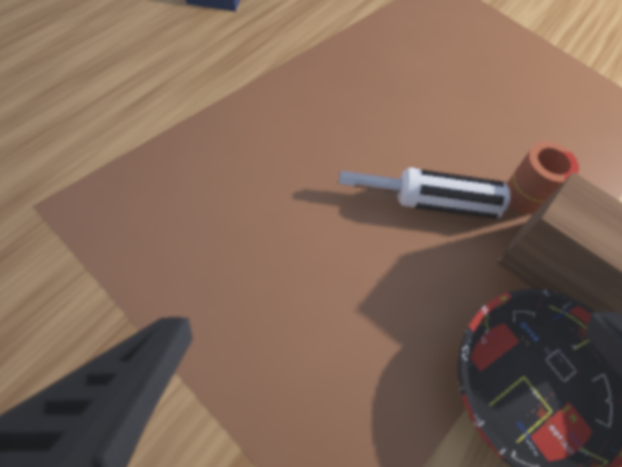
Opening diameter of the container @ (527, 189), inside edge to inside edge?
about 2 centimeters
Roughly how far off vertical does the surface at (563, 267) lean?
about 0 degrees
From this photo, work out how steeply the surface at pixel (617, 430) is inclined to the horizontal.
about 66 degrees
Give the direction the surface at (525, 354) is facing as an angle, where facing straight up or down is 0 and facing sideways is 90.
about 0 degrees
